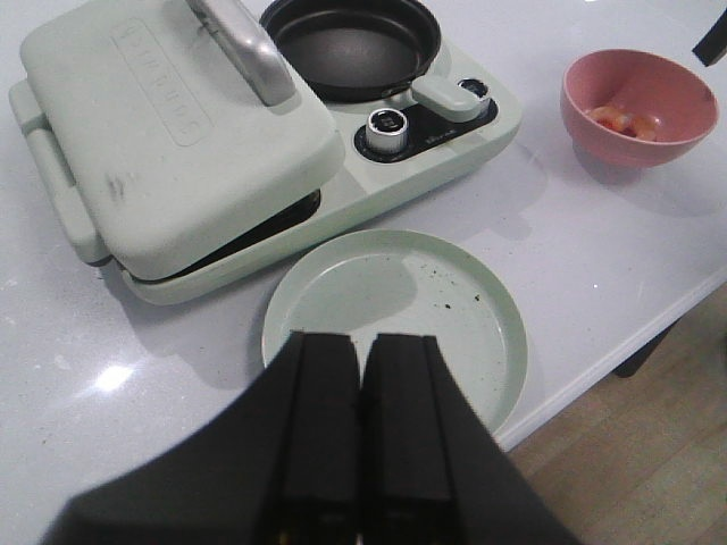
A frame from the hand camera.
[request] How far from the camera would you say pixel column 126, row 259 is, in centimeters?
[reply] 33.6 centimeters
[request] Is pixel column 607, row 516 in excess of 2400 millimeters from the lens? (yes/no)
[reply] No
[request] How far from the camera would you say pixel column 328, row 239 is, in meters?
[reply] 0.441 meters
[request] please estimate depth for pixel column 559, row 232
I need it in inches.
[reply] 18.7 inches
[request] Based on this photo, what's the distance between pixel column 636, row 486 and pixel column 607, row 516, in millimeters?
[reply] 91 millimeters
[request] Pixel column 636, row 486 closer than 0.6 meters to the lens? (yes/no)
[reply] No
